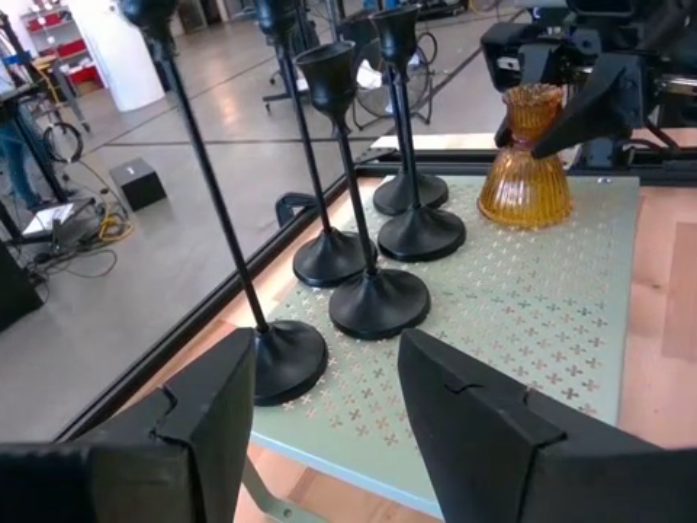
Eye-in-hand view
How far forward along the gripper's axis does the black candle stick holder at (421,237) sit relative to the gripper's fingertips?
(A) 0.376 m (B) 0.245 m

B

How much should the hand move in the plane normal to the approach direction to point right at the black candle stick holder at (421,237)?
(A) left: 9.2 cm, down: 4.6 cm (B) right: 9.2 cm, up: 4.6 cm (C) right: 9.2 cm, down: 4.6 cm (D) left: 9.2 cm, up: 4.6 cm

C

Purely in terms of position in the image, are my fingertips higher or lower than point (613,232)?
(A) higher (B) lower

B

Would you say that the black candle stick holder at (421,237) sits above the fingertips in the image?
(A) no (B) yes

B

